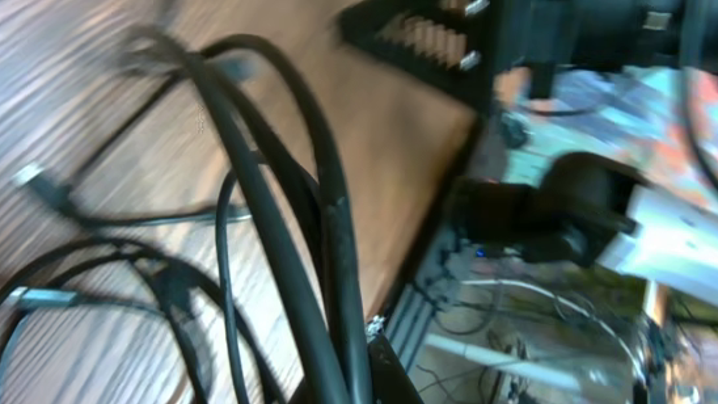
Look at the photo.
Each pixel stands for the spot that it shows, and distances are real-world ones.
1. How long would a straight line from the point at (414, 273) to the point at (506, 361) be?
133 centimetres
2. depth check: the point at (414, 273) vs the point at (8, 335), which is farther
the point at (414, 273)
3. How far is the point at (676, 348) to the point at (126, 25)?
159 centimetres
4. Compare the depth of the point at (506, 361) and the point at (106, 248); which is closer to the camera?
the point at (106, 248)
